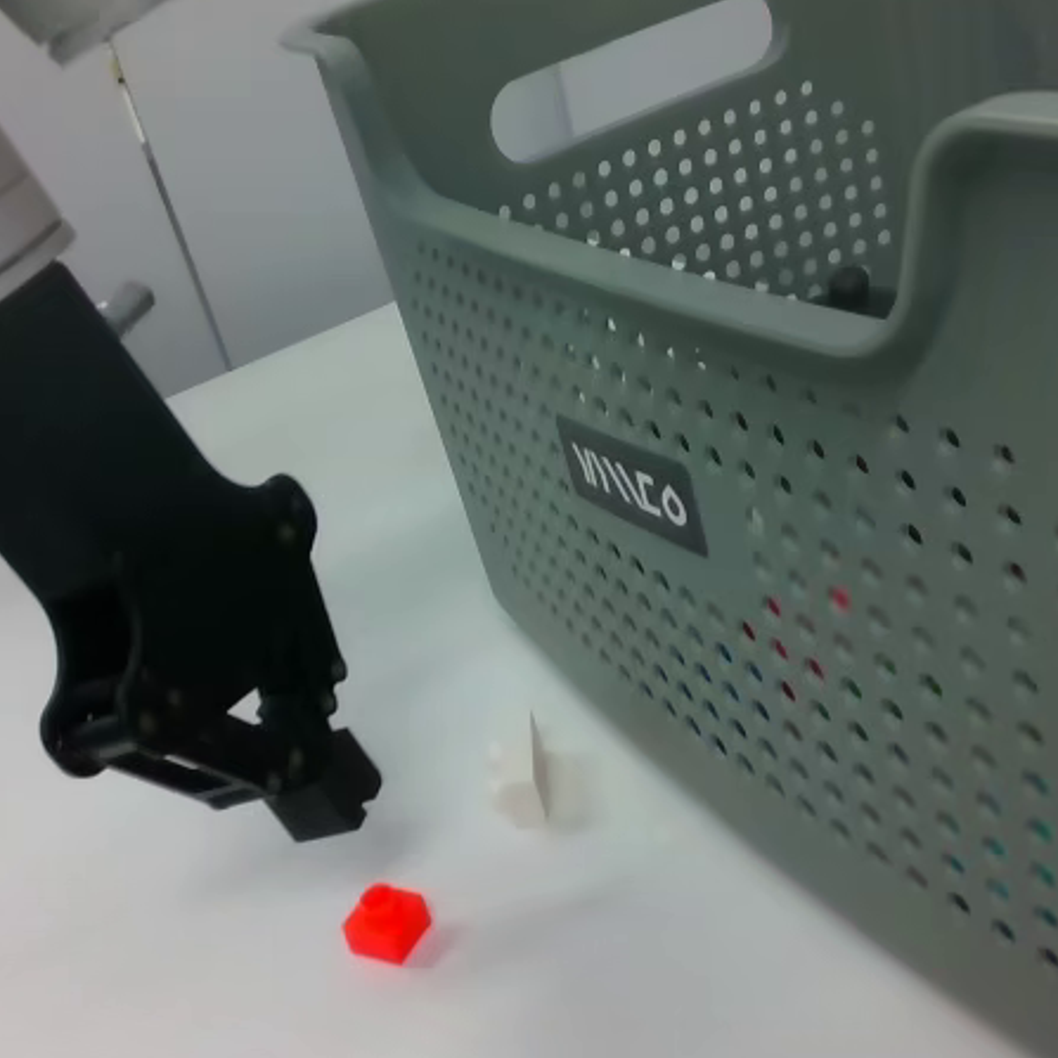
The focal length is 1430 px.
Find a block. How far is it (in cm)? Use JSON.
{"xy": [384, 924], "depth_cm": 35.0}
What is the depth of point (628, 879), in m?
0.354
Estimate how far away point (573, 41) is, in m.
0.450
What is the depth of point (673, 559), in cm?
30.7
